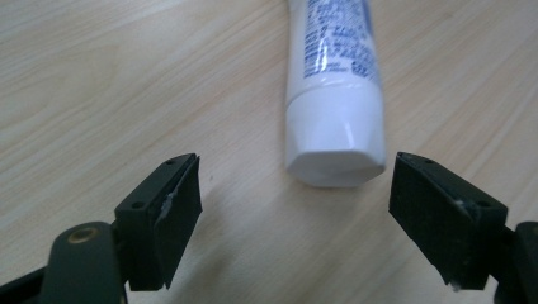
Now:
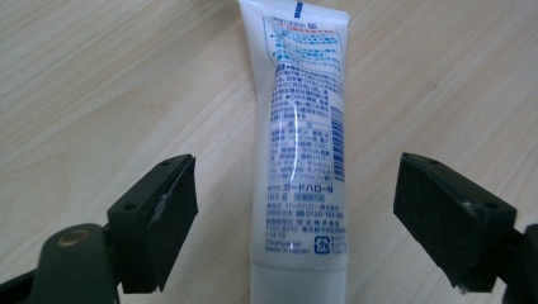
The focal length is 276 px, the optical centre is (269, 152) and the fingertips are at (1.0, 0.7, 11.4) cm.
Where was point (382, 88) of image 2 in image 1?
[401, 14]
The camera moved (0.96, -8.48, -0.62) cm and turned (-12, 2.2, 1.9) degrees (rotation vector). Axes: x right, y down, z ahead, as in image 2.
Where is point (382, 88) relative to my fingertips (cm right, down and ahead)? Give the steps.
Same point in image 1: (401, 14)
Lens distortion: small
With the camera's turn undone = (401, 14) rotated by (12, -2.2, -1.9) degrees = (400, -69)
Shift in y = -69 - 88 = -157 px
Pixels from centre = -69 - 152 = -221 px
Depth = (focal length * move down - pixels from centre * move ahead) / shift = (276 * (-8.48) - (-221) * (-0.62)) / (-157) = (-2340.48 - 137.02) / (-157) = -2477.5 / (-157) = 15.8 cm
Right of the camera = (x - centre x) * depth / focal length = (382 - 269) * 15.8 / 276 = 6.5 cm
Down from the camera = (y - centre y) * depth / focal length = (88 - 152) * 15.8 / 276 = -3.7 cm
From the fingertips = (right, down, depth) - fingertips = (6.5, -3.7, 15.8) - (1.0, 0.7, 11.4) = (5.5, -4.4, 4.4) cm
Between the fingers? no
